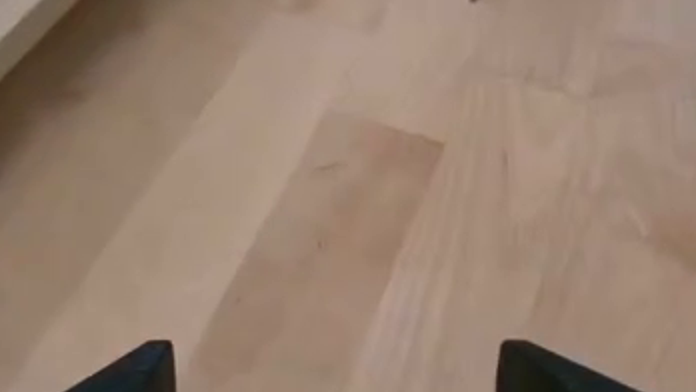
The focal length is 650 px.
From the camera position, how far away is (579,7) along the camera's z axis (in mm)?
314

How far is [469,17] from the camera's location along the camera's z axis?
30.6 cm

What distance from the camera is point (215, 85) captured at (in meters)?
0.27

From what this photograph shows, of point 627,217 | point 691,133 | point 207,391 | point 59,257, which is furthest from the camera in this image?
point 691,133

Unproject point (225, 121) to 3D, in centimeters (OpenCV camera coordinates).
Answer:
(-4.9, -2.9, 25.7)

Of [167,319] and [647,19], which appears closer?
[167,319]

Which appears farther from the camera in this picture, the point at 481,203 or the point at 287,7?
the point at 287,7

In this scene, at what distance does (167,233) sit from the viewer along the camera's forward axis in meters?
0.22

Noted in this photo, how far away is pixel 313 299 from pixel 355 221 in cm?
3.5

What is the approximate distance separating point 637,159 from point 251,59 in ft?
0.52

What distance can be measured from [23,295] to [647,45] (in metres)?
0.27

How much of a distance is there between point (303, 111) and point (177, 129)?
50 mm

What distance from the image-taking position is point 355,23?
299mm

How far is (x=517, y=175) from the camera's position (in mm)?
248

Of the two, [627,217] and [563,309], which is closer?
[563,309]

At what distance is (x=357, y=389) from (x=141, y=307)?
7.4 cm

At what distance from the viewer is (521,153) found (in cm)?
25.5

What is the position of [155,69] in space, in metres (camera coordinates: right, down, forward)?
(-0.082, -0.054, 0.274)

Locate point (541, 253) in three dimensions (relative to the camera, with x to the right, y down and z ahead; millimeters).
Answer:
(64, 20, 226)

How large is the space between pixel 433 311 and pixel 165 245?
0.09 m

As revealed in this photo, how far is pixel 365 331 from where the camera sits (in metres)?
0.20

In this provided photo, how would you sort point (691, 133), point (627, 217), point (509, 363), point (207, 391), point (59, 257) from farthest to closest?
1. point (691, 133)
2. point (627, 217)
3. point (59, 257)
4. point (207, 391)
5. point (509, 363)

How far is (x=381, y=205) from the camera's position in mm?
236
